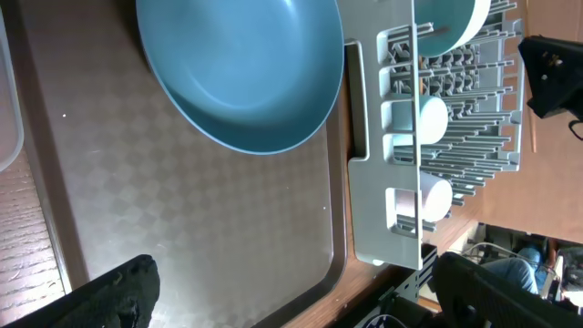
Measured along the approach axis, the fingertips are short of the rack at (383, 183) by 27 cm.
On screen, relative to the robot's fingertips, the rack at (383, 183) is higher.
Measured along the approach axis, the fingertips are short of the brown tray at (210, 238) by 15 cm.
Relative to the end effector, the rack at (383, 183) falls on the right.
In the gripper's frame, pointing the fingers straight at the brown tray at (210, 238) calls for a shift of 8 cm left and 12 cm down.
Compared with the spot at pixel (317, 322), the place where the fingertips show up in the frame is higher.
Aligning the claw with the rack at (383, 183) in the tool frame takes 12 cm right and 12 cm down.
